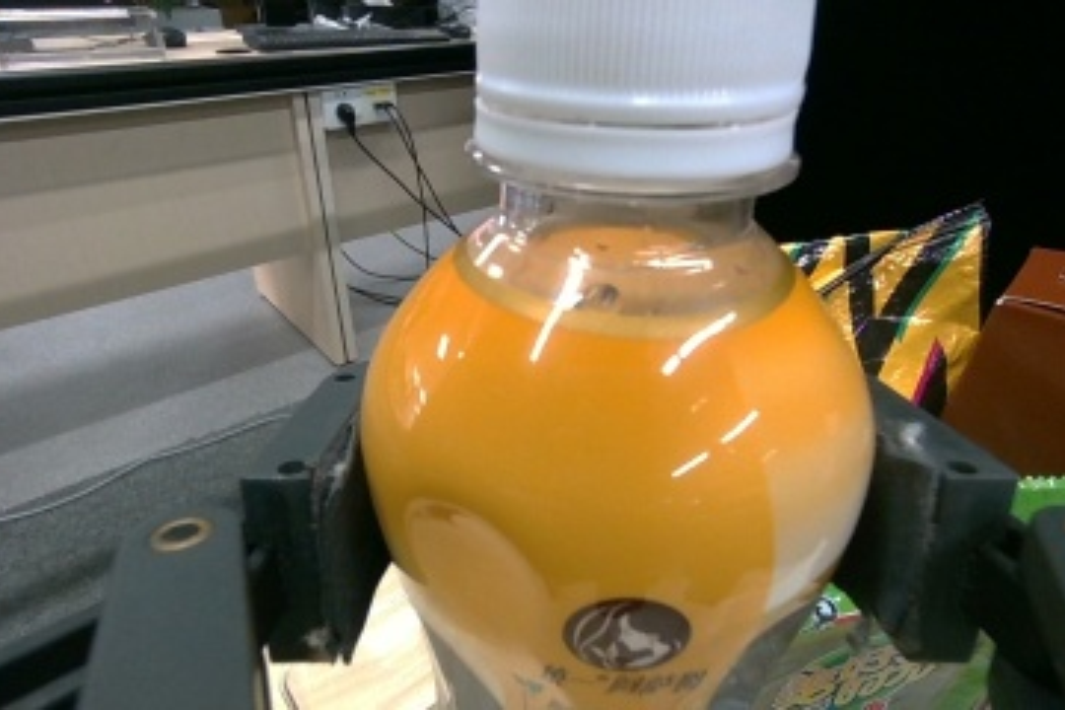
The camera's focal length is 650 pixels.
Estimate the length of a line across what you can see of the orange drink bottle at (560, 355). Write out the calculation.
Physical size ≈ 5.6 cm
Opposite edges: (374, 355), (856, 355)
Apparent size = 856 - 374 = 482 px
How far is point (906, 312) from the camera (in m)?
0.218
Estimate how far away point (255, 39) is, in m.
1.346
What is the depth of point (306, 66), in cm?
83.1
